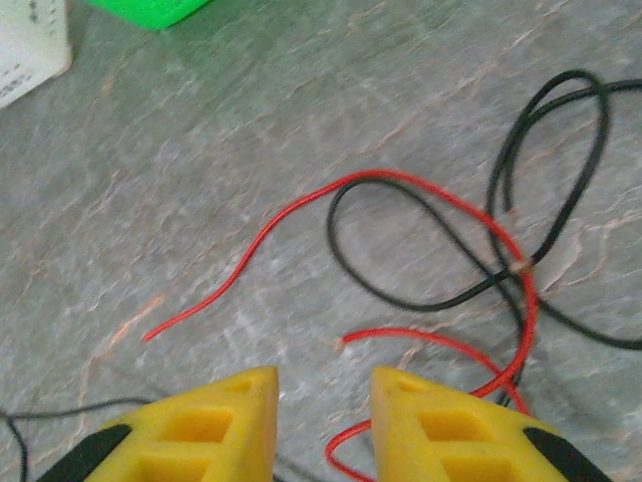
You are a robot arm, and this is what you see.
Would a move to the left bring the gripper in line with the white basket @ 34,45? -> yep
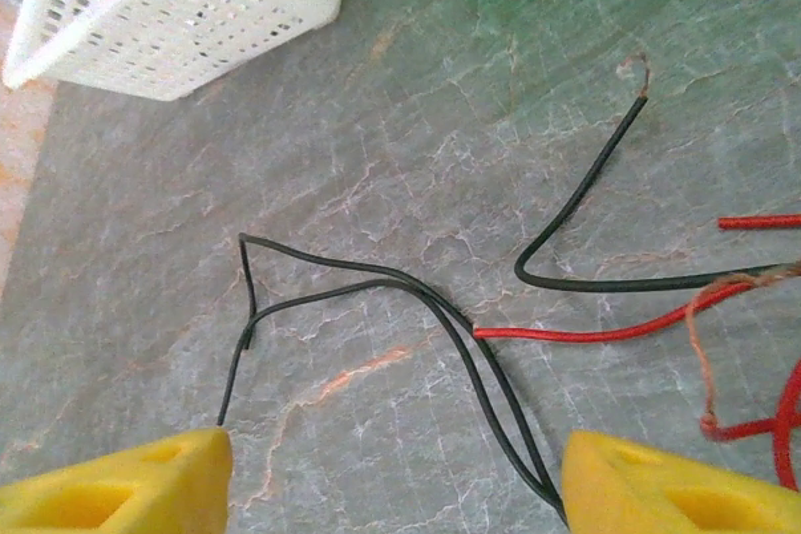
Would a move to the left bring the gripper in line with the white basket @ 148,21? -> yep
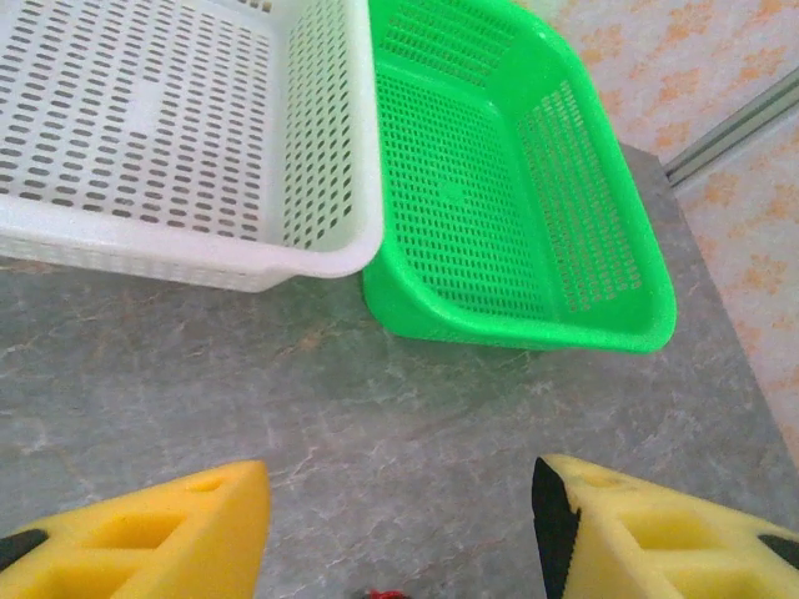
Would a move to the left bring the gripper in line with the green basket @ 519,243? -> nope
